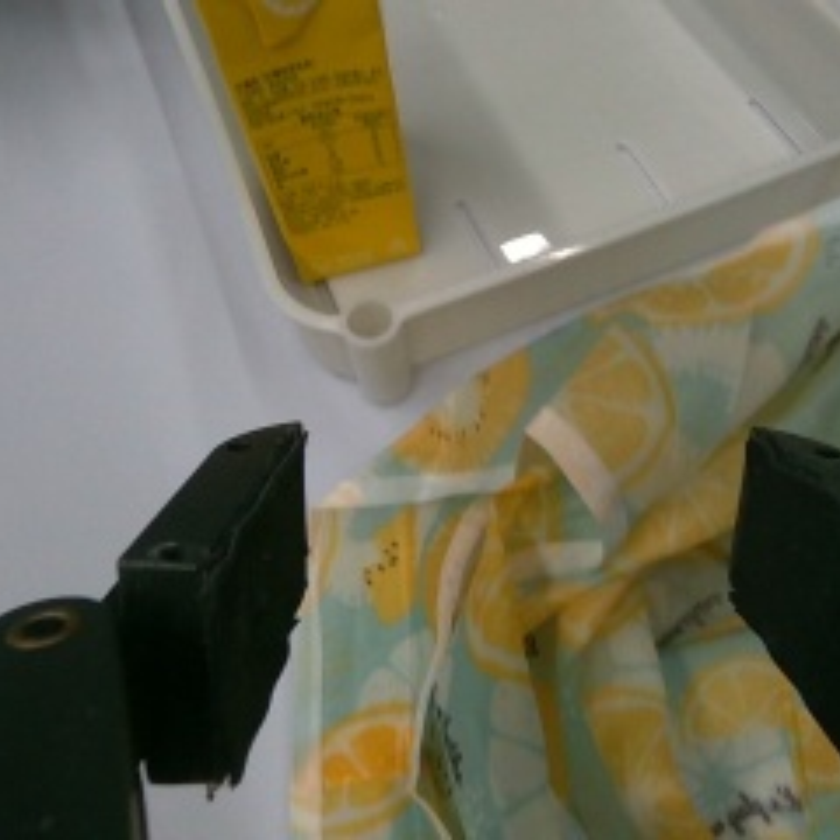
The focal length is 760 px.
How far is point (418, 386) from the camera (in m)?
0.234
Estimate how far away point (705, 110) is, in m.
0.277
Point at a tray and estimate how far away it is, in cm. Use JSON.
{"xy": [631, 127], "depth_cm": 27.6}
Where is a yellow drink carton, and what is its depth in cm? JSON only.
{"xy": [302, 47], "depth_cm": 18.2}
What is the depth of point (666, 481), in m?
0.157
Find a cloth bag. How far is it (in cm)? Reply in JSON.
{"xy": [547, 694], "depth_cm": 15.0}
